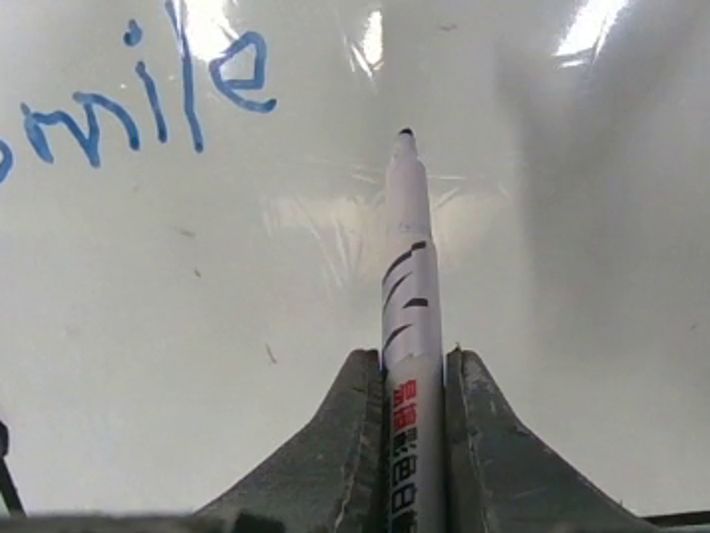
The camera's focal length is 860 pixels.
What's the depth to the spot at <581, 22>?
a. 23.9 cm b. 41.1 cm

a

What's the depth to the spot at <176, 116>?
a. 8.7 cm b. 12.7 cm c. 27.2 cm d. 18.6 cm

c

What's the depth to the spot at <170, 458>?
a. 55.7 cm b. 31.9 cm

b

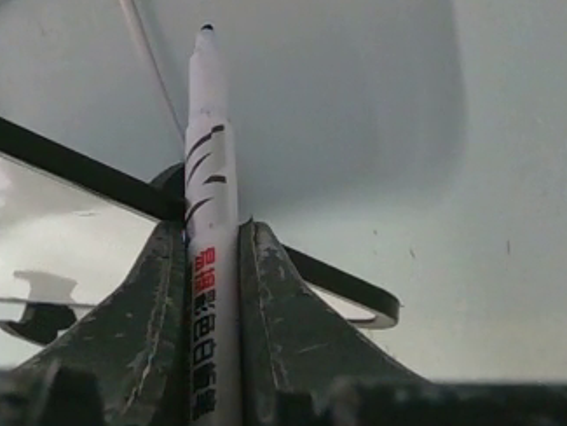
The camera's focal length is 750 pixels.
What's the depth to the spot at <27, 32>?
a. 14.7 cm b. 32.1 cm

b

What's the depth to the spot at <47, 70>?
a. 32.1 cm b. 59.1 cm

a

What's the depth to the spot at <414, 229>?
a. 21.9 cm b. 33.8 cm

a

